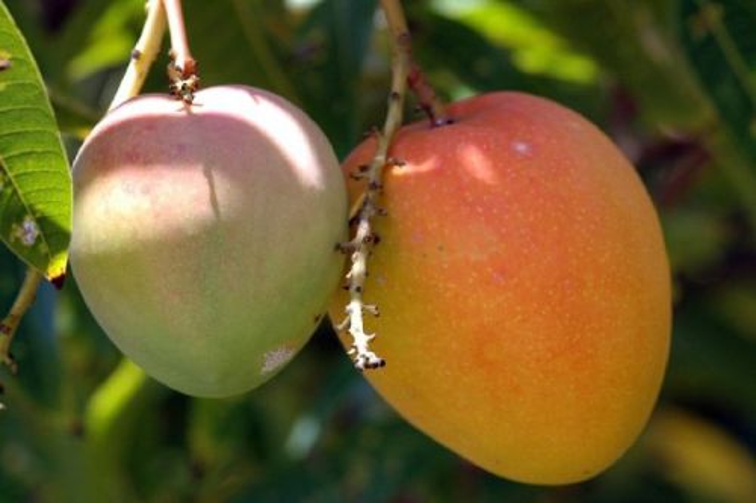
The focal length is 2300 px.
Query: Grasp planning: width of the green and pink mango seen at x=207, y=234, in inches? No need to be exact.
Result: approximately 3 in
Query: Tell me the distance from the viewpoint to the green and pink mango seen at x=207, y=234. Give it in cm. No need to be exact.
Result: approximately 66 cm
